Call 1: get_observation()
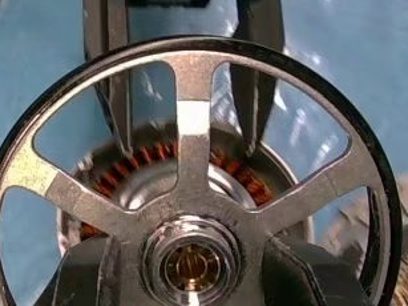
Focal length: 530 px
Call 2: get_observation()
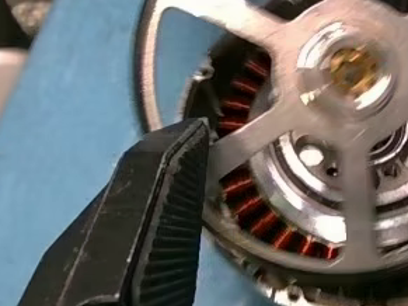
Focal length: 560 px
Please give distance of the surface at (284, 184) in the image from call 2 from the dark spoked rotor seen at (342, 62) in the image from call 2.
32mm
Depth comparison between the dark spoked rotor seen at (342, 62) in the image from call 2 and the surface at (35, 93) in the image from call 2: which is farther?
The surface at (35, 93) in the image from call 2
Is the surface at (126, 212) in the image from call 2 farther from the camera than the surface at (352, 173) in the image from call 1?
No
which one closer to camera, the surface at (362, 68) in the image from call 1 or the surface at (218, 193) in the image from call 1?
The surface at (218, 193) in the image from call 1
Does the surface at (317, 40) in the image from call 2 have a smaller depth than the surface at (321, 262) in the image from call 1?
No
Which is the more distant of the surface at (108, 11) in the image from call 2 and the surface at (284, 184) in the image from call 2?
The surface at (108, 11) in the image from call 2
